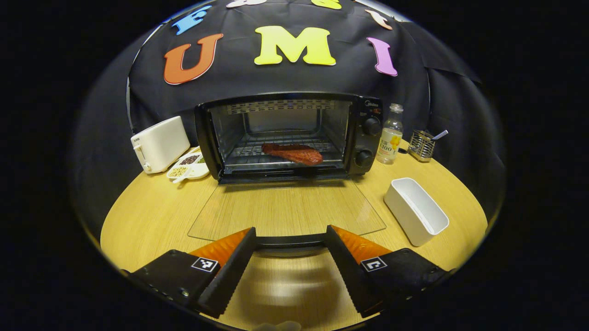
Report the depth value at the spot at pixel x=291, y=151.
Around 0.271 m

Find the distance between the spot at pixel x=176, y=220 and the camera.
Around 0.194 m

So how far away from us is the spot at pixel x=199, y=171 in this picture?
Around 0.321 m

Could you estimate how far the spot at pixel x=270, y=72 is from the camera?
Around 0.452 m

